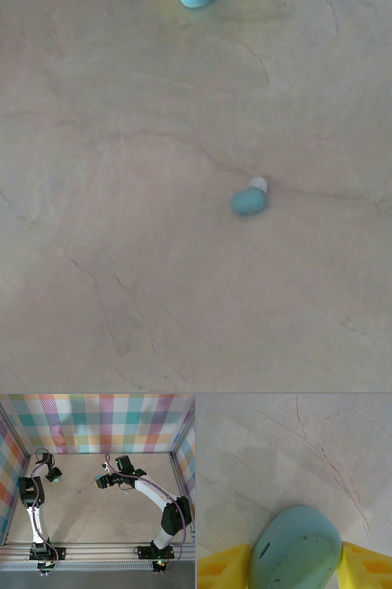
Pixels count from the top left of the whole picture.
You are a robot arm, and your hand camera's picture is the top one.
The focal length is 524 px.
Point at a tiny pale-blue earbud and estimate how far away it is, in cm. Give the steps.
Pixel: (250, 198)
Endpoints: (233, 196), (267, 196)
Size in the image = 267 - 233 = 34 px
Actual size ≈ 2.1 cm
Distance = focal length × actual size / size in the image = 524 × 2.1 / 34 = 32.4 cm
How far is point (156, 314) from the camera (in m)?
0.340
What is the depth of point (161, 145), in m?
0.387
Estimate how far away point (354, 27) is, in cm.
34.5
